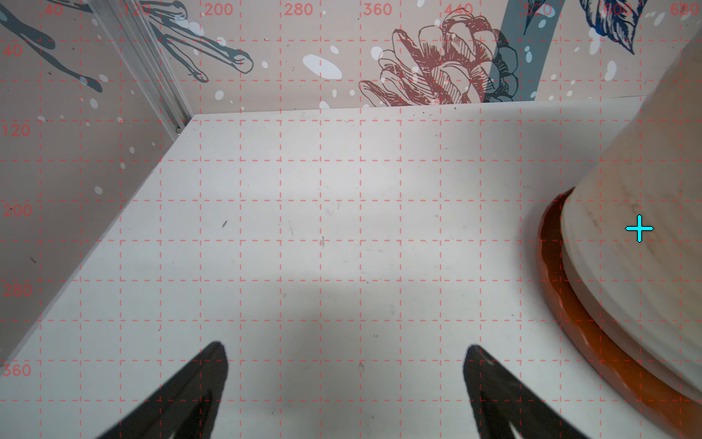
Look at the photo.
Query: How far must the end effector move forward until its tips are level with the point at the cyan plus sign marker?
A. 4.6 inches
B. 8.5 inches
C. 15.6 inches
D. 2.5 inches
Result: D
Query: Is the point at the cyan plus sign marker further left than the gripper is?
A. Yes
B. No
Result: B
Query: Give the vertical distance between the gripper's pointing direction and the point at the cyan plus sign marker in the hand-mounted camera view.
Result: Up 0.6 inches
